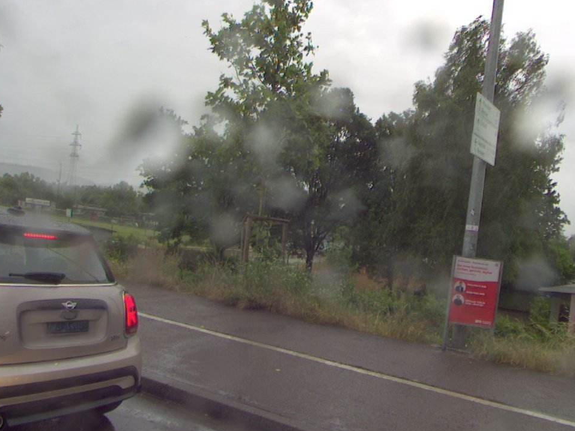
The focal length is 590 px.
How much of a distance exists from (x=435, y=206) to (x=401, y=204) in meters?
2.16

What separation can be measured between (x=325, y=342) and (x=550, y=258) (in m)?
51.4

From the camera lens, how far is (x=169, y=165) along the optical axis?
144ft

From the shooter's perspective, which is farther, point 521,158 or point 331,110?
point 521,158

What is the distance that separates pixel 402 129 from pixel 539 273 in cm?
2513

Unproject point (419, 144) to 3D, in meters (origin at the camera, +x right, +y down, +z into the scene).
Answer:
(7.28, -3.73, 32.68)

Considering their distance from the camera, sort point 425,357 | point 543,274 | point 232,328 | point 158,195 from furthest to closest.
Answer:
point 543,274
point 158,195
point 232,328
point 425,357

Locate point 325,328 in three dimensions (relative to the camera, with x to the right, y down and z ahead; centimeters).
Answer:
(57, 160, 866)

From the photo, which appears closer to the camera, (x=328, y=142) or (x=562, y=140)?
(x=328, y=142)

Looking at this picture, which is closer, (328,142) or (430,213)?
(328,142)

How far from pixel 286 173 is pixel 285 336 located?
101ft

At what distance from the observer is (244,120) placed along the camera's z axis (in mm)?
11889

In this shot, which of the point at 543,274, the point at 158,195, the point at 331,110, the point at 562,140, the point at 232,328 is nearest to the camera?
the point at 232,328

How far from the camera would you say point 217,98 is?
10.1 meters

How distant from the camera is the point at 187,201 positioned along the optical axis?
43.3m

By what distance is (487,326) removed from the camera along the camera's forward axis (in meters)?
7.90

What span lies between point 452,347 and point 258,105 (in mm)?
5078

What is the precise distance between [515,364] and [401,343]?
4.87 feet

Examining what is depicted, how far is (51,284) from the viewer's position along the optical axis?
3712 mm

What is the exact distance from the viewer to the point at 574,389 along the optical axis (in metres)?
6.62

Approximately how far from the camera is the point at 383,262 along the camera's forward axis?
36.5 metres

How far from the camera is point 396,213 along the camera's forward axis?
36260 millimetres

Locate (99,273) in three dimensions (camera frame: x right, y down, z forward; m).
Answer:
(-1.25, 0.37, 3.96)
